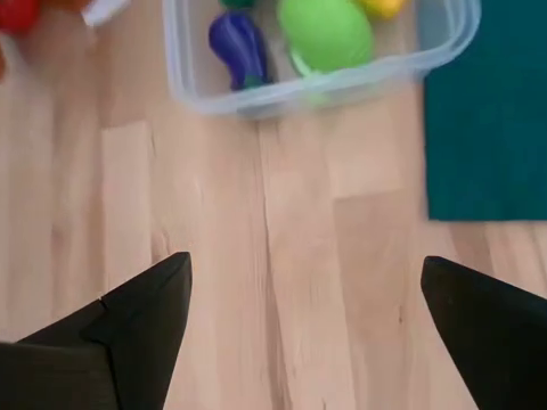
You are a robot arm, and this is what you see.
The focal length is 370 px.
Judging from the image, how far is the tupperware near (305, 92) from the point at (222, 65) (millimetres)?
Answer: 113
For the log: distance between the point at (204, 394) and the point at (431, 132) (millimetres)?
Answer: 237
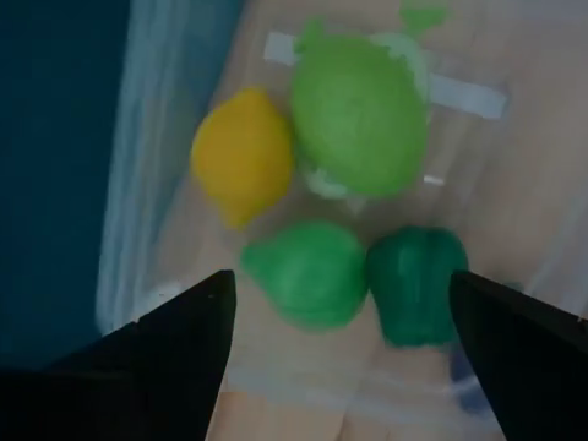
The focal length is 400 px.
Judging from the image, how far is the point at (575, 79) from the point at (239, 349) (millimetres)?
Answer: 220
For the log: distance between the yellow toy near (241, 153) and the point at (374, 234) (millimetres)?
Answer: 84
